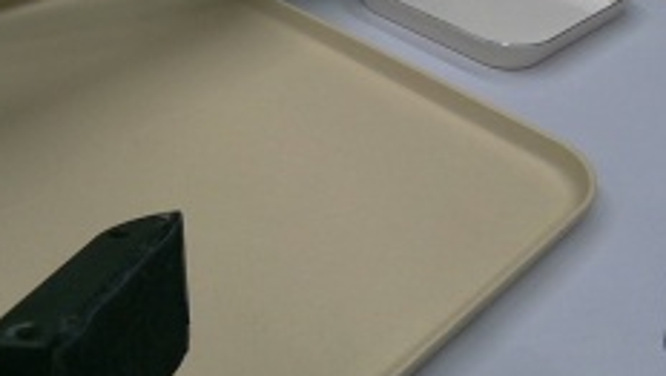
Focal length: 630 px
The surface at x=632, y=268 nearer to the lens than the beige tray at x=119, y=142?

Yes

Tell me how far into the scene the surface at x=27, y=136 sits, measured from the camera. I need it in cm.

32.0 cm

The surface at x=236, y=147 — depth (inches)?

12.2 in

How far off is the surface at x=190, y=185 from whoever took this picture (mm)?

289 mm

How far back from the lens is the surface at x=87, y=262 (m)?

0.081 m

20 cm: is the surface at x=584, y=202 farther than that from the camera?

Yes

